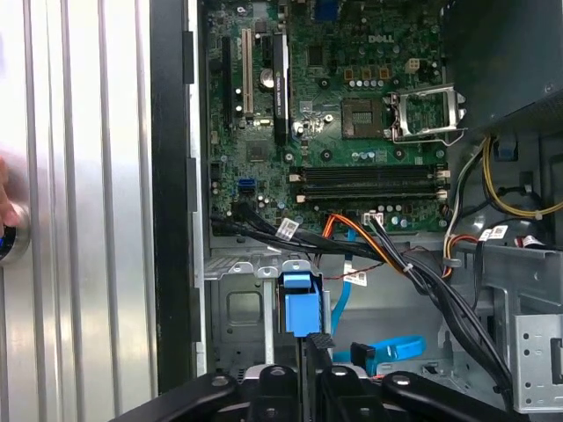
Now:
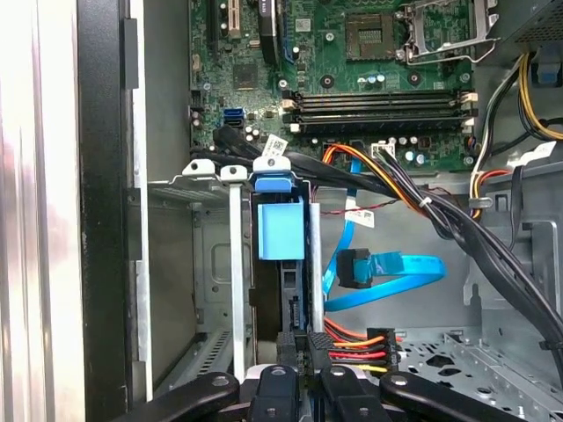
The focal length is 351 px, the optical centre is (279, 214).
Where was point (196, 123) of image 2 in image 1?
[215, 192]
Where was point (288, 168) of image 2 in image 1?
[308, 268]
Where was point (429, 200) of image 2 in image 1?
[411, 265]
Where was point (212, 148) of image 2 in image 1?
[229, 213]
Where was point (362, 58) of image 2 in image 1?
[356, 136]
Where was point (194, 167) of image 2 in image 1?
[237, 267]
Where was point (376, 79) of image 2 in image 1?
[367, 155]
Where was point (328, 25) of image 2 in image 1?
[327, 107]
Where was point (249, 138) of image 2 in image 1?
[261, 205]
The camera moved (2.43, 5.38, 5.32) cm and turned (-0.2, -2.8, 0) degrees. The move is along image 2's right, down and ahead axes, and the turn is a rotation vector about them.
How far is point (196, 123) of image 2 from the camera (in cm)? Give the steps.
In image 1: (215, 192)
Lens distortion: small
With the camera's turn undone = (215, 192) rotated by (0.2, 2.8, 0) degrees = (233, 191)
Parallax in y = 191 − 123 = 68 px
Pixels from centre = 191 − 214 = -23 px
Depth = (focal length × move down − pixels from centre × move ahead) / parallax = (351 × 5.38 − (-23) × 5.32) / 68 = (1888.38 − (-122.36)) / 68 = 2010.74 / 68 = 29.6 cm
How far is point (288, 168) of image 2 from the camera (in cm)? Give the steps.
In image 1: (308, 268)
Lens distortion: small
With the camera's turn undone = (308, 268) rotated by (0.2, 2.8, 0) degrees = (325, 267)
Parallax in y = 267 − 168 = 99 px
Pixels from centre = 267 − 214 = 53 px
Depth = (focal length × move down − pixels from centre × move ahead) / parallax = (351 × 5.38 − 53 × 5.32) / 99 = (1888.38 − 281.96) / 99 = 1606.42 / 99 = 16.2 cm
